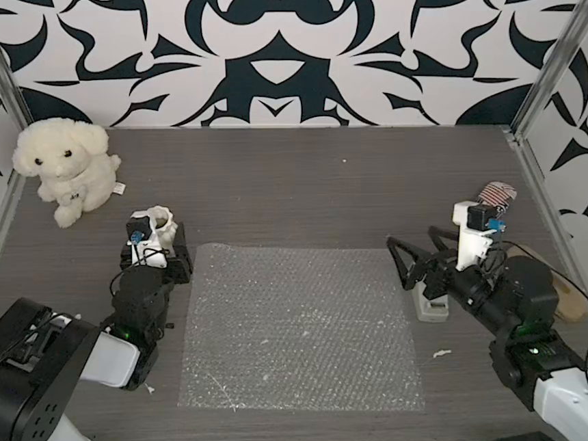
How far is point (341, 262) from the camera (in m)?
1.005
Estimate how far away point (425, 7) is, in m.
1.037
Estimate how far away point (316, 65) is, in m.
1.136
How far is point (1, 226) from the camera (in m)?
1.122
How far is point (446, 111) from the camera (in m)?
1.247
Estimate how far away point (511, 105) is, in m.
1.224
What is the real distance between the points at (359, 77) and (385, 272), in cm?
44.5
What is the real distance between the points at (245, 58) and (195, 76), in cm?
12.2
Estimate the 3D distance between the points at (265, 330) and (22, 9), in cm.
77.8
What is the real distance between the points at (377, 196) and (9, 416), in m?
0.814
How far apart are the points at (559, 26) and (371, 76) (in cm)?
38.4
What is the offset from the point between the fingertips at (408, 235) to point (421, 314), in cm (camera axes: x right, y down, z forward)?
5.8, 15.2, 11.7
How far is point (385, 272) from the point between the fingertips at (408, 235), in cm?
20.2
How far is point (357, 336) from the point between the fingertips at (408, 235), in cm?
22.2
